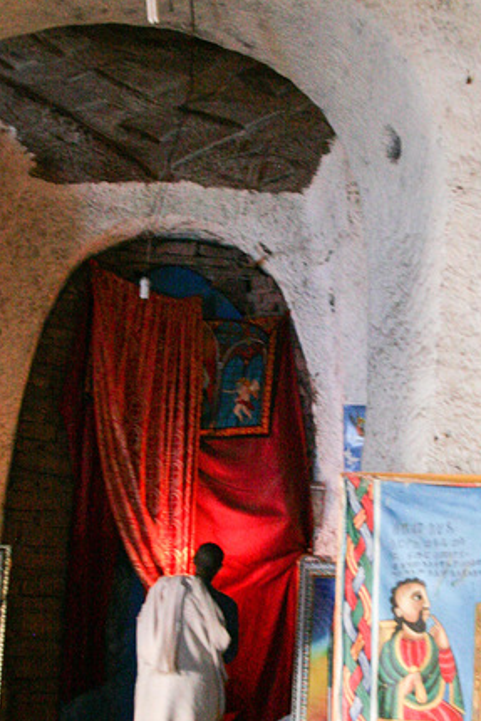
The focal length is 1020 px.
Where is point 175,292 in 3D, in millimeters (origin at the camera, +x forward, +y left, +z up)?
(6333, 389, 394)

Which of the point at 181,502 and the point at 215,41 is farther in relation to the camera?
the point at 181,502

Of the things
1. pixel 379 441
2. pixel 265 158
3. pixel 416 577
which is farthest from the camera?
pixel 265 158

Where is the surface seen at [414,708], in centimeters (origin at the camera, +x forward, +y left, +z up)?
(212, -38, -76)

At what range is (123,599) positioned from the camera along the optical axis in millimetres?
5966

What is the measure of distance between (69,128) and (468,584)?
3.87m

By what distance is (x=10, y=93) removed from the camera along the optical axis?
5.12 meters

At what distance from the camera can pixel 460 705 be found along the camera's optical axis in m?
2.12

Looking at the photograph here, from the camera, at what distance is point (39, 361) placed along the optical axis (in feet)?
19.9

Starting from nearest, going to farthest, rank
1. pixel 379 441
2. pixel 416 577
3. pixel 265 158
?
pixel 416 577, pixel 379 441, pixel 265 158

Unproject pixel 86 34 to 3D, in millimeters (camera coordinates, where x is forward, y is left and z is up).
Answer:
(4643, 652, 1380)

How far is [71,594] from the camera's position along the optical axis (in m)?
5.86

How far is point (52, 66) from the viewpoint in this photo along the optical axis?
4.88m

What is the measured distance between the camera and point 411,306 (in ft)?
10.4

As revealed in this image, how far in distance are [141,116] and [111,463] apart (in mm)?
1876

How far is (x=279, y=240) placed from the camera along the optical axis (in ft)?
19.9

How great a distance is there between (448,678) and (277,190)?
417 centimetres

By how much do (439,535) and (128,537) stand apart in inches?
143

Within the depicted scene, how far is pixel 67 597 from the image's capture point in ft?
19.3

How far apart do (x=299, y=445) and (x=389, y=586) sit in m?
3.73

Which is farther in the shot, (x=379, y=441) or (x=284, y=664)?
(x=284, y=664)

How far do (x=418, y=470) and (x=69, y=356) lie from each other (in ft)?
11.8

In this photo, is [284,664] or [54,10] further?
[284,664]
